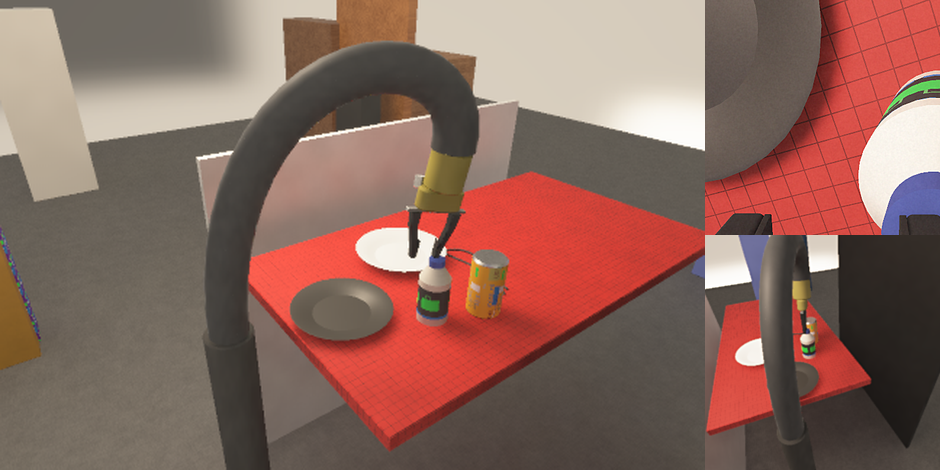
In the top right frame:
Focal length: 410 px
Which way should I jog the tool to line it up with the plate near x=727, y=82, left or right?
left
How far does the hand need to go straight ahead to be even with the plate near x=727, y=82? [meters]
0.150
